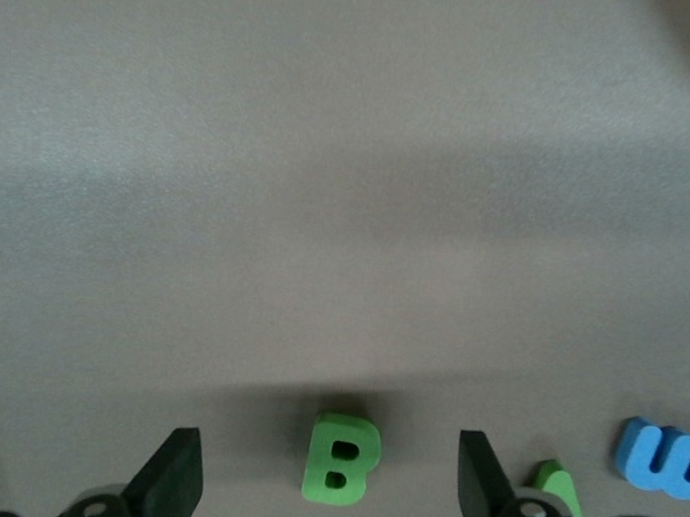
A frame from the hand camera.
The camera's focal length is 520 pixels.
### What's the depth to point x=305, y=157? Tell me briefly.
About 17.0 cm from the camera.

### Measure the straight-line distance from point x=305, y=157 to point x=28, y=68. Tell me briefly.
Approximately 9.2 cm.

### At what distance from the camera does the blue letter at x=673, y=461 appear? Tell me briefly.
17.9 cm.

